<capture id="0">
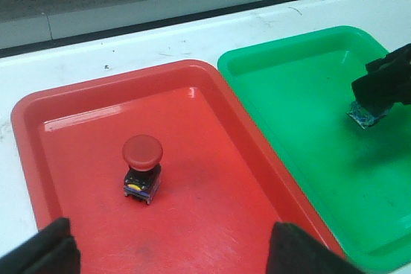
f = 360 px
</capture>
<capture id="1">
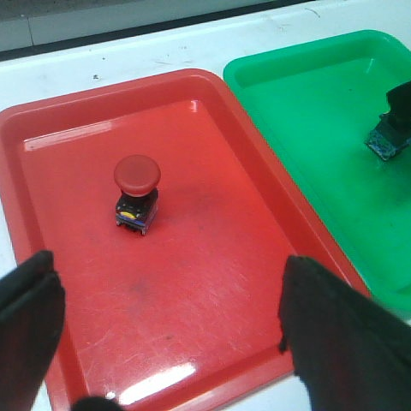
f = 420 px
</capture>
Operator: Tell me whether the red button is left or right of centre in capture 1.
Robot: Left.
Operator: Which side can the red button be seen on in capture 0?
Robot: Left.
